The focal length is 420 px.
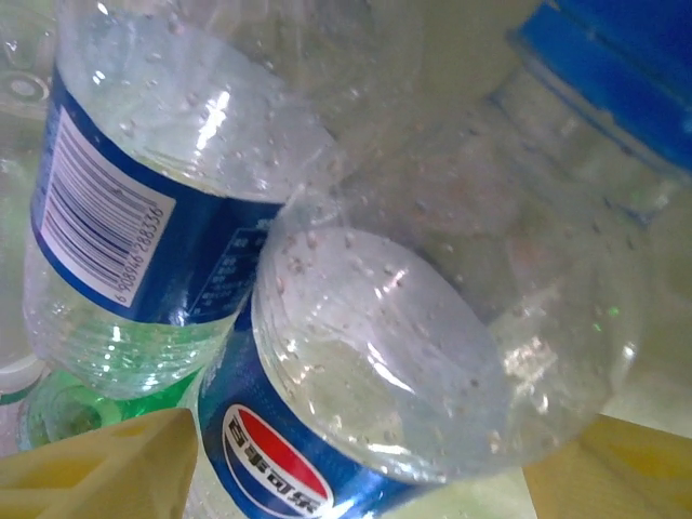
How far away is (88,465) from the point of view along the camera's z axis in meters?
0.070

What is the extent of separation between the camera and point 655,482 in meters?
0.061

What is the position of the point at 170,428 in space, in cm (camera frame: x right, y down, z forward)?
(-3.5, 3.3, 8.2)

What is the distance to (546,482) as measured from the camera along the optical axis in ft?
0.263

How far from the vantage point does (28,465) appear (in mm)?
68

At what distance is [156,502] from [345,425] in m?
0.052

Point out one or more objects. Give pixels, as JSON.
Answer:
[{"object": "Pepsi bottle", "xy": [357, 357]}]

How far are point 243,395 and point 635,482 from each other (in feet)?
0.185

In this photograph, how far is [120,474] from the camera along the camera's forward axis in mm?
66

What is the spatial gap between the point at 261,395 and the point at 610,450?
2.28 inches

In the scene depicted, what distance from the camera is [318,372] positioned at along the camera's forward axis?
49 mm

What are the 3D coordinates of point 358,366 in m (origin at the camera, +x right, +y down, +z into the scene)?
(0.001, 0.012, 0.048)

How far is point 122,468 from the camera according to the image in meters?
0.067

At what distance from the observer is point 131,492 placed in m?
0.069
